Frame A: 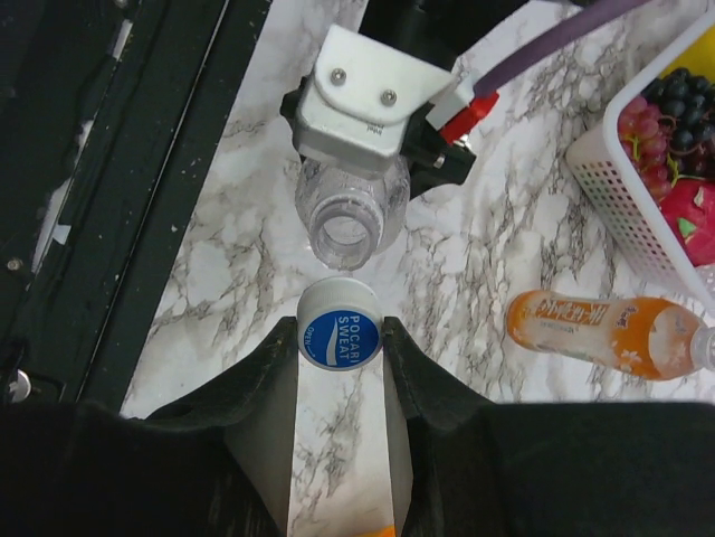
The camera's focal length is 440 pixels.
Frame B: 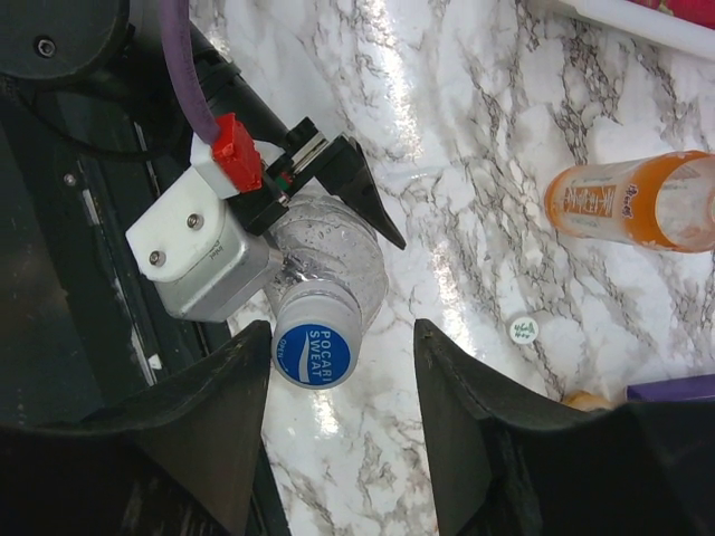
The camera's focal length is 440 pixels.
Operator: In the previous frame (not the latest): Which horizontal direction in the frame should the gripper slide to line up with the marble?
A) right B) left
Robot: A) right
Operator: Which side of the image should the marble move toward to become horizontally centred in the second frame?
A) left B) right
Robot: A) left
